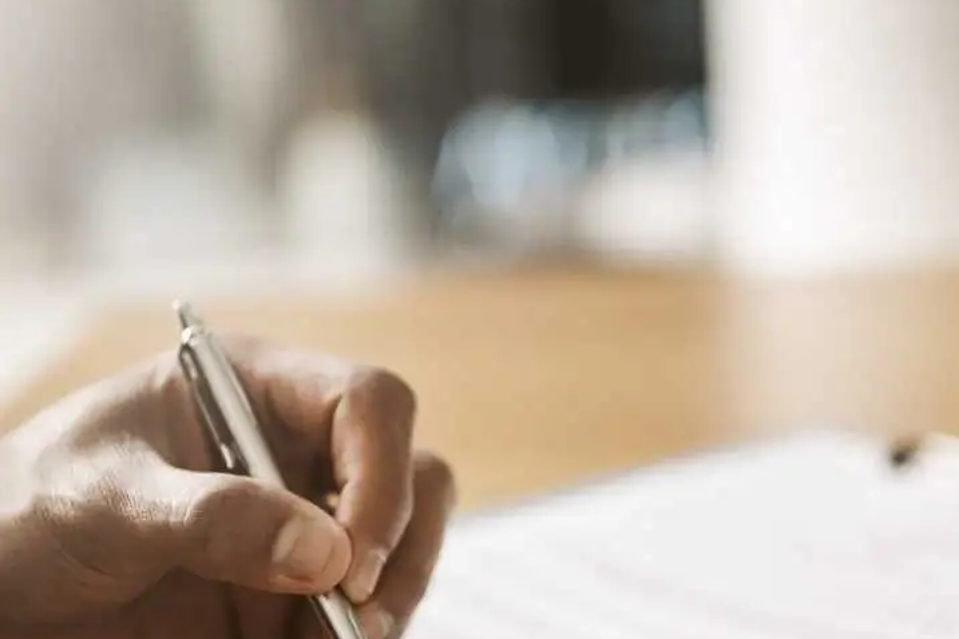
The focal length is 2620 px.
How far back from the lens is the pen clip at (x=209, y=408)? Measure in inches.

approx. 30.2in

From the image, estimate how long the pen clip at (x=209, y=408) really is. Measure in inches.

approx. 1.6in

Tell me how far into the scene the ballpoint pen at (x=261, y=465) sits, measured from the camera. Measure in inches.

approx. 29.7in

